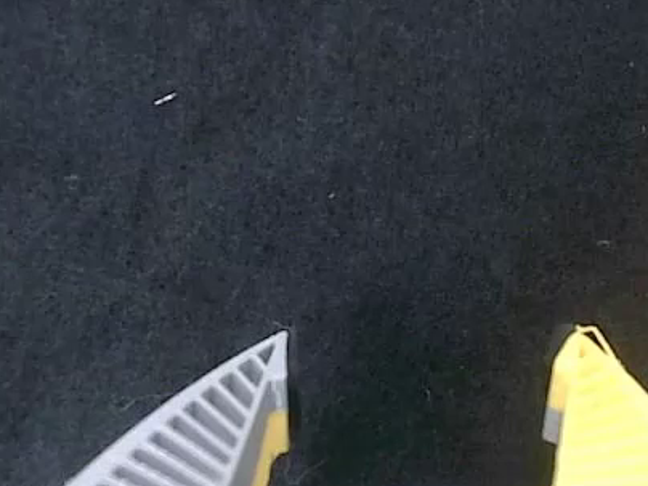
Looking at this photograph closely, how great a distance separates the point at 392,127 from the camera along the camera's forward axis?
0.157 meters

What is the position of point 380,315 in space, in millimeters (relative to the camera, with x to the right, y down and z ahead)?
(12, 15, 155)

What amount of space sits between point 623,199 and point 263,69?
84mm

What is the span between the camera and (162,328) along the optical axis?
149mm

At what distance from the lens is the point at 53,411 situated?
146mm

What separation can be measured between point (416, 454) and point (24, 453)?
79mm

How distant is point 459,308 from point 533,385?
23mm

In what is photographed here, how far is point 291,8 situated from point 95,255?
0.216ft

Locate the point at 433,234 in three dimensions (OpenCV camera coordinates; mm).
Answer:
(24, -2, 157)

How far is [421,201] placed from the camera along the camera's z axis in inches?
6.18

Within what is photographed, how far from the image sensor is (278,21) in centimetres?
15.5

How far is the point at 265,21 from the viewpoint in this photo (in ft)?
0.509

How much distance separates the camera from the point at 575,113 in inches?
6.38

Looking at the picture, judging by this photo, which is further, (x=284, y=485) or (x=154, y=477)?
(x=284, y=485)

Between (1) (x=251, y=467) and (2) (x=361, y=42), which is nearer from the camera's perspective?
(1) (x=251, y=467)

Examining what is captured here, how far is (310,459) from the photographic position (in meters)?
0.151

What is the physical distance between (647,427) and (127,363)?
0.097 metres

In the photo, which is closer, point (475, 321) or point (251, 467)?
point (251, 467)

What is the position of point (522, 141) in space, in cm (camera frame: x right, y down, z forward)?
(4.4, -2.2, 16.0)

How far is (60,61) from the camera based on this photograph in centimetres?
15.0
